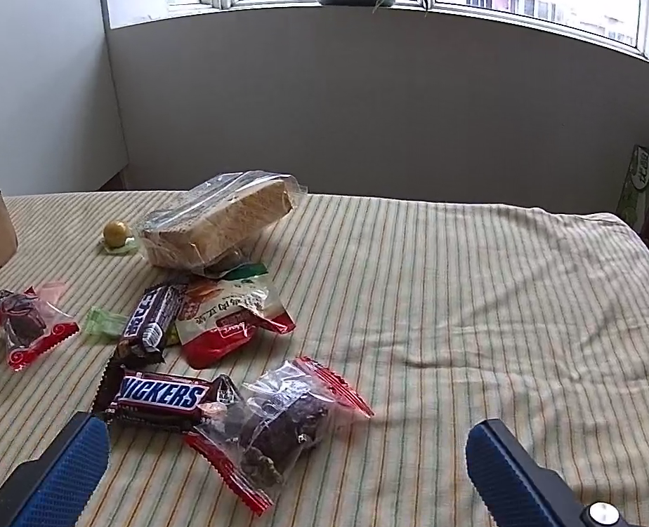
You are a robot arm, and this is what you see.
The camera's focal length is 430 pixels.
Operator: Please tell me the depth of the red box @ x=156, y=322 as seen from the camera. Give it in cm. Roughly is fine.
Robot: not in view
Operator: Which of the two, the striped cloth @ x=456, y=309 or pixel x=305, y=366, is further from the camera?
Robot: the striped cloth @ x=456, y=309
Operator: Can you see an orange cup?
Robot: no
